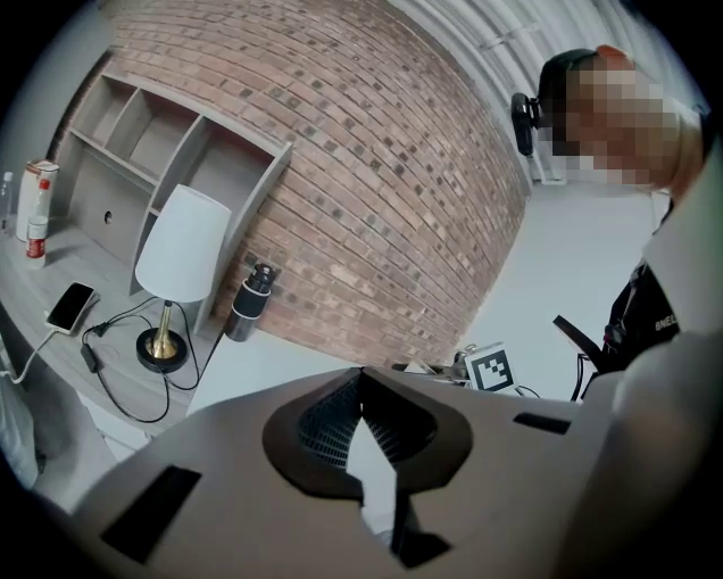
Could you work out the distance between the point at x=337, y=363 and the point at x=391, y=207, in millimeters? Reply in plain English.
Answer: The 3D distance between the point at x=337, y=363 and the point at x=391, y=207 comes to 699 millimeters.
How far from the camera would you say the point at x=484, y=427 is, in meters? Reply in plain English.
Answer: The point at x=484, y=427 has a depth from the camera of 0.043 meters.
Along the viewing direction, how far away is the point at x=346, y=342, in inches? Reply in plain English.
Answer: The camera sees the point at x=346, y=342 at a depth of 30.0 inches.
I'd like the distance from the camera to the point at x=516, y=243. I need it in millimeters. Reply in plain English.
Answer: Relative to the camera, the point at x=516, y=243 sits at a depth of 1053 millimeters.
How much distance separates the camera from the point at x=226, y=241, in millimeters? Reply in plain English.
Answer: The camera sees the point at x=226, y=241 at a depth of 356 millimeters.
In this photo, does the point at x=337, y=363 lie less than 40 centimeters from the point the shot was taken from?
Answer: no
